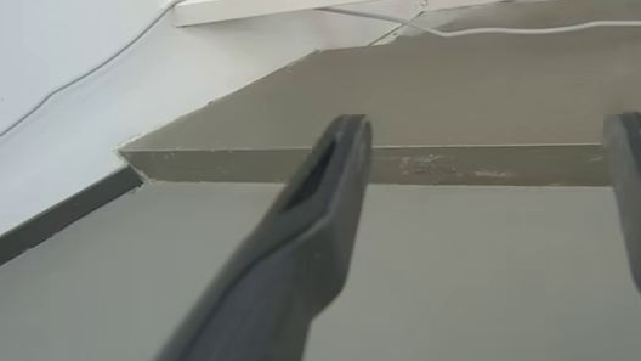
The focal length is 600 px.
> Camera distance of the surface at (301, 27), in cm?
105.0 cm
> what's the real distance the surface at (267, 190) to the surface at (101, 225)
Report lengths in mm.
316 mm
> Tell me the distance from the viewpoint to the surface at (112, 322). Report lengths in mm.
915 mm
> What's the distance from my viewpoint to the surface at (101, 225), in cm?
110.7 cm
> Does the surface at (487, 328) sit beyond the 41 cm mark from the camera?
Yep
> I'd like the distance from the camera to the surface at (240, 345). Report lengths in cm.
7.4 cm
